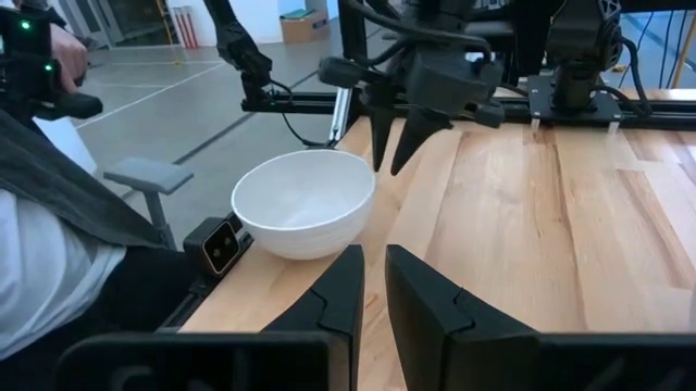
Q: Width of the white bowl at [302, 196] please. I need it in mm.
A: 138
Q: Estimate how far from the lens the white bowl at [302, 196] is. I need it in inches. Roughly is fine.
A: 16
